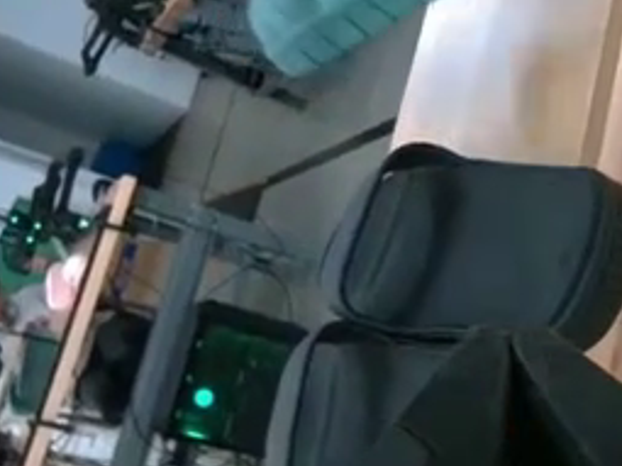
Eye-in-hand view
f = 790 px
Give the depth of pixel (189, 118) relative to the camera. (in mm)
I'd say 4853 millimetres.
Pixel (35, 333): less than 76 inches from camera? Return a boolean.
False
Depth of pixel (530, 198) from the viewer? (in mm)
Pixel (530, 198) sits about 318 millimetres away.
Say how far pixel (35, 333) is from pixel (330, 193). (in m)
Straight line: 1.284 metres.
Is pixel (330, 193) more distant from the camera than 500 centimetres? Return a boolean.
False
